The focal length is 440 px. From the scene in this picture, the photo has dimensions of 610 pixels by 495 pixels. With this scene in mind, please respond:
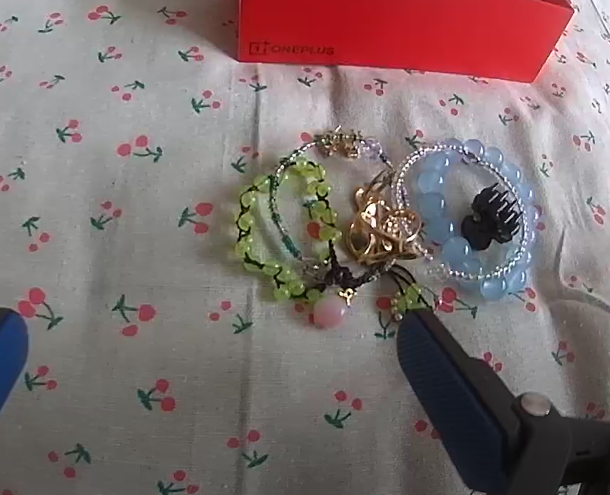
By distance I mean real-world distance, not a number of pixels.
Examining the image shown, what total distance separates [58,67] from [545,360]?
252mm

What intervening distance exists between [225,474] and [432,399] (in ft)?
0.224

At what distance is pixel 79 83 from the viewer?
0.170 metres

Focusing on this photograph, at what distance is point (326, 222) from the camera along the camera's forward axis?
0.545 ft

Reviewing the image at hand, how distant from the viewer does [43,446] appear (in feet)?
0.371

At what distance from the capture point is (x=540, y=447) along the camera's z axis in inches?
2.53

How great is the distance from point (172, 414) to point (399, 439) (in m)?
0.074

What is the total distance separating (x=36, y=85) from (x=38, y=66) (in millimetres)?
12

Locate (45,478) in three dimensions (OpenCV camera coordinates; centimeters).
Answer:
(-7.7, 7.8, 10.9)

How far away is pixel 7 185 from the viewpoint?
0.148m

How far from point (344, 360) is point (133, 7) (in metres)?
0.196

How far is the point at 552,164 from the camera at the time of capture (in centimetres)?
20.2

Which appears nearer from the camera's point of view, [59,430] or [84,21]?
[59,430]

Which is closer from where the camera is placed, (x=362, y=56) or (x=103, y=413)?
(x=103, y=413)

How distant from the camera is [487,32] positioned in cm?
19.0

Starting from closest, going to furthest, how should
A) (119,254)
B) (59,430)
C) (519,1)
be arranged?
(59,430), (119,254), (519,1)

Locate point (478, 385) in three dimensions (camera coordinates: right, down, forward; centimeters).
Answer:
(3.7, 2.9, 8.3)

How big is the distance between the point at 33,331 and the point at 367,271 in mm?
121

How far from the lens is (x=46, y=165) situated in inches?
6.06

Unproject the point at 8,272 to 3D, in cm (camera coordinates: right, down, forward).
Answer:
(-10.8, 1.3, 13.6)

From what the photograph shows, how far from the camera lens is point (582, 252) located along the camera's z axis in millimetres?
180

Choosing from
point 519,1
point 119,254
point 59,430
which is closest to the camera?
point 59,430

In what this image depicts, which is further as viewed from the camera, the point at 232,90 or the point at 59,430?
the point at 232,90
